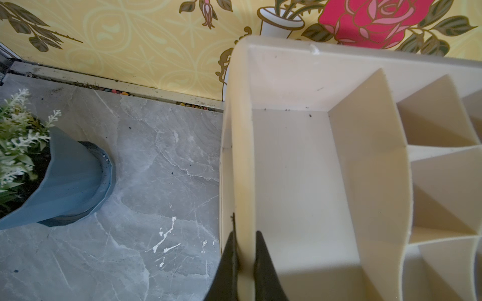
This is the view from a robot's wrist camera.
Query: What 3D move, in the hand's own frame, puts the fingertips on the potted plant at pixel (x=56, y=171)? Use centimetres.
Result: left by 22.0 cm, down by 2.7 cm and forward by 10.2 cm
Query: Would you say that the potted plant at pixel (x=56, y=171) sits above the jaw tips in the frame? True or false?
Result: true
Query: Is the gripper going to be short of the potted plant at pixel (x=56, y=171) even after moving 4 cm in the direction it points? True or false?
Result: true
